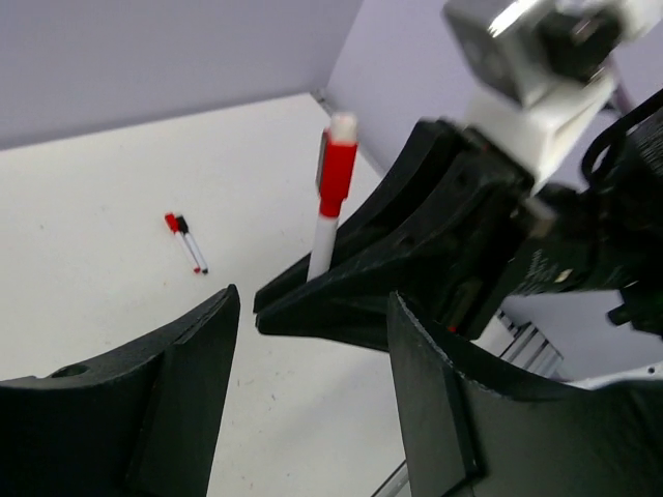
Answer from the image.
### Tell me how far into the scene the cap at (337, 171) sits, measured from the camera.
Approx. 0.150 m

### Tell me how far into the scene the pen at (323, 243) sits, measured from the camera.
Approx. 0.172 m

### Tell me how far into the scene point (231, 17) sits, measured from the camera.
Approx. 0.664 m

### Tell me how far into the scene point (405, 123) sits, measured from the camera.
Approx. 0.865 m

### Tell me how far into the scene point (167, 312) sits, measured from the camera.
Approx. 0.560 m

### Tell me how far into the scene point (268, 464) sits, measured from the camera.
Approx. 0.513 m

